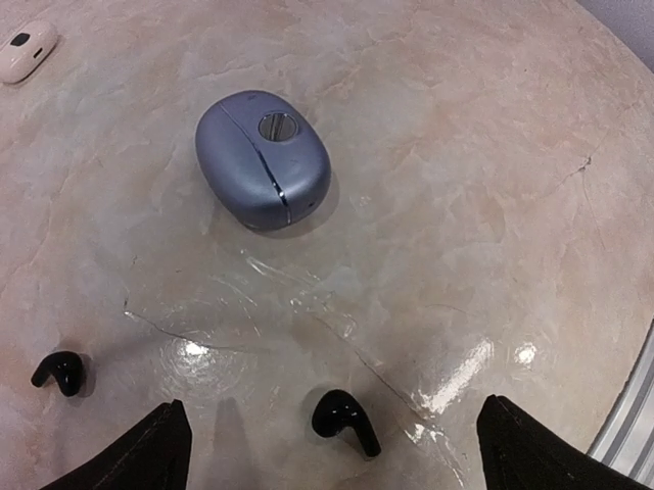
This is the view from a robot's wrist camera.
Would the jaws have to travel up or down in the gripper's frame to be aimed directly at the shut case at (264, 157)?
up
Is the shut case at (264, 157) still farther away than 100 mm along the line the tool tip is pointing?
no
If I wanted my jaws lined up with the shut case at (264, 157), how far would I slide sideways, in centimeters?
left by 2.4 cm
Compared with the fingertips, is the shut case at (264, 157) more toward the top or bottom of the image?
top
